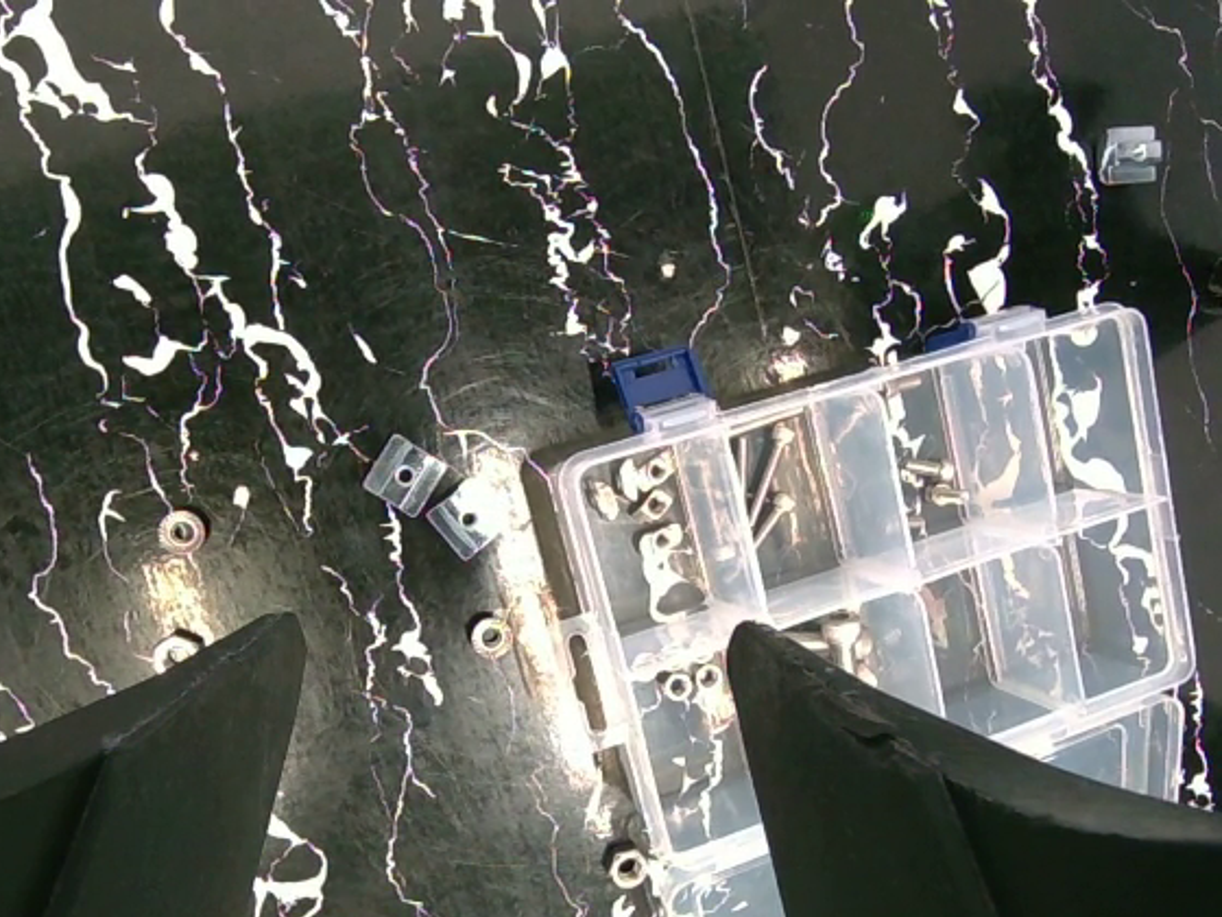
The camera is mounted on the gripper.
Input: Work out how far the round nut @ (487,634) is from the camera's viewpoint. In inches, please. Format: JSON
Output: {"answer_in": 11.0}
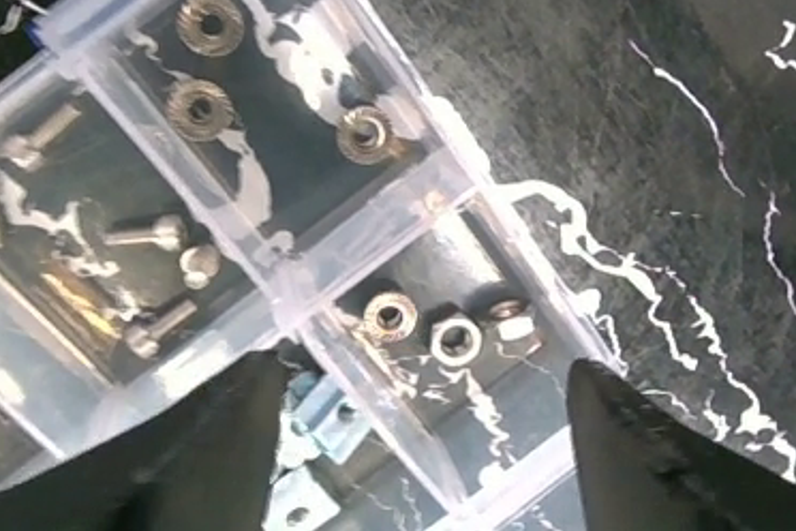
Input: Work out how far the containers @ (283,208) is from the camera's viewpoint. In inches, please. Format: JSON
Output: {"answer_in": 7.9}
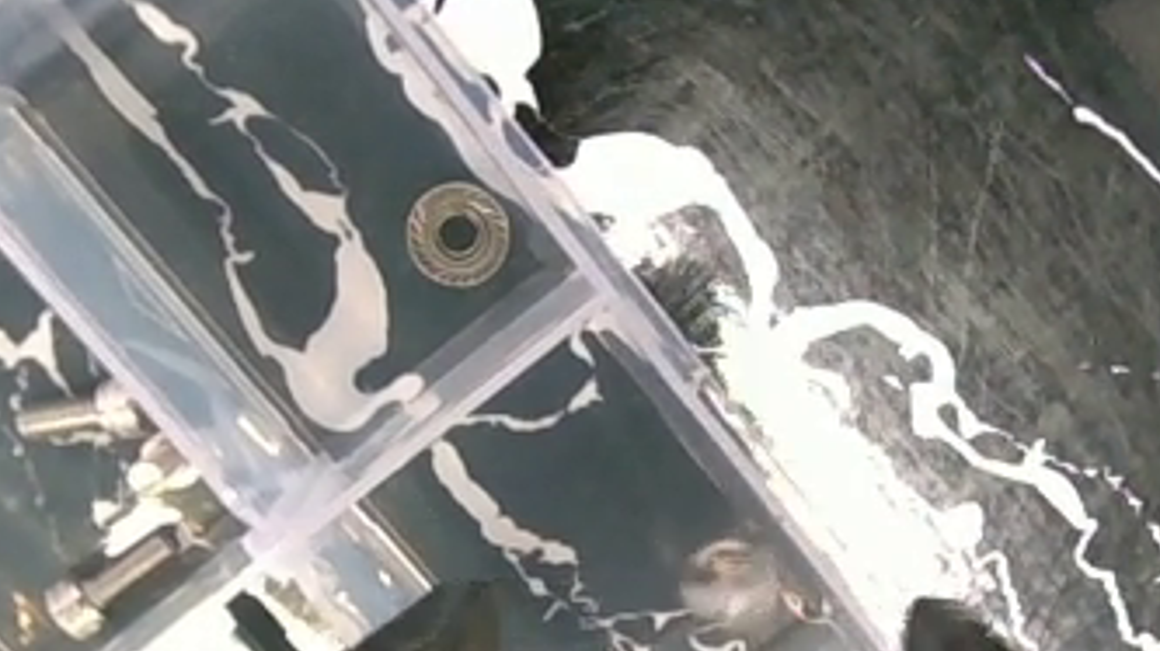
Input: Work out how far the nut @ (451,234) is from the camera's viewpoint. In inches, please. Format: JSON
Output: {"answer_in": 7.3}
